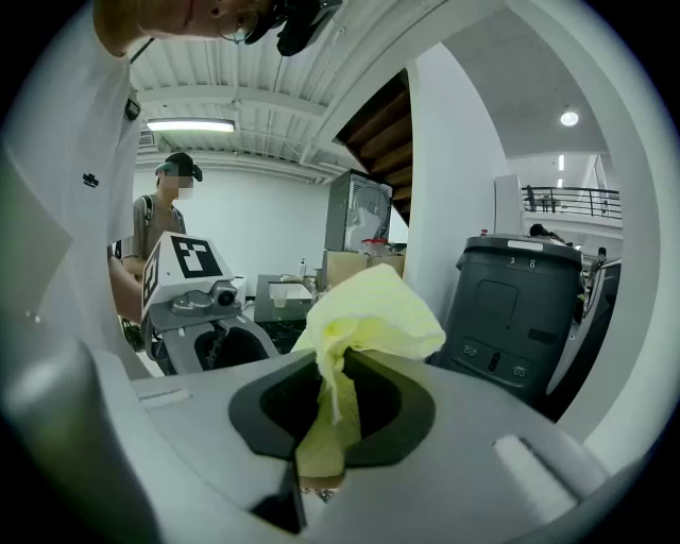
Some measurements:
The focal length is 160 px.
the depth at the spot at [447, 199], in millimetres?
756 millimetres
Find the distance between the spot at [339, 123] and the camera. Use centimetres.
143.3 centimetres
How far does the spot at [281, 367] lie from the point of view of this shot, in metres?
0.071 metres
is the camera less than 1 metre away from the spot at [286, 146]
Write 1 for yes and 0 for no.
0
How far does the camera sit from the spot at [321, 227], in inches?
127.2 inches
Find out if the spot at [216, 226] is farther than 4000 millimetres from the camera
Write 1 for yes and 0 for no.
0
